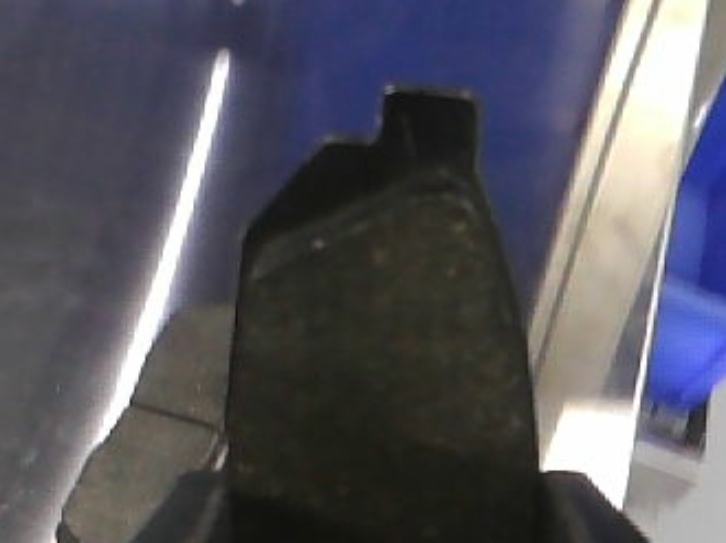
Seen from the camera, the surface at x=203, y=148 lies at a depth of 43.2 centimeters.
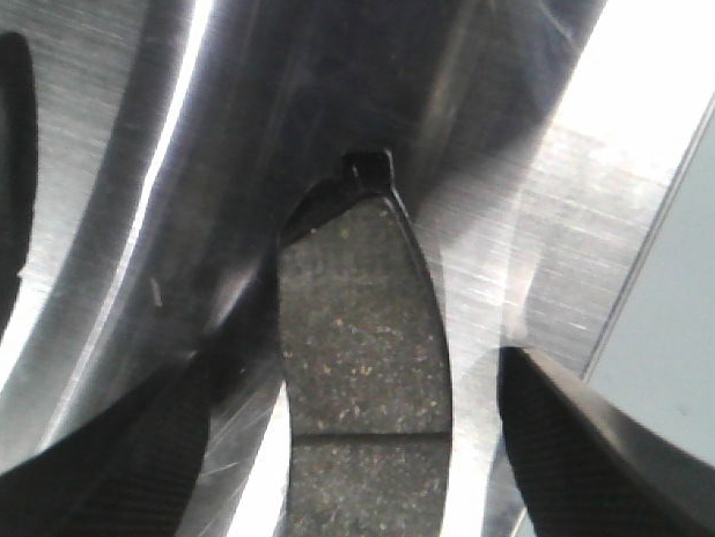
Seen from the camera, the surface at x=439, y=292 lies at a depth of 12.6 centimeters.
